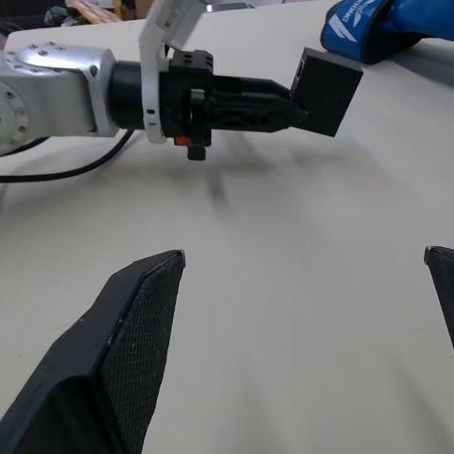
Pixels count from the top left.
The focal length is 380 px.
<question>Please work out how wide the box is. Give it in inches.</question>
<answer>~1.9 inches</answer>
<question>Depth reading at the box in inches?</question>
<answer>~11.1 inches</answer>
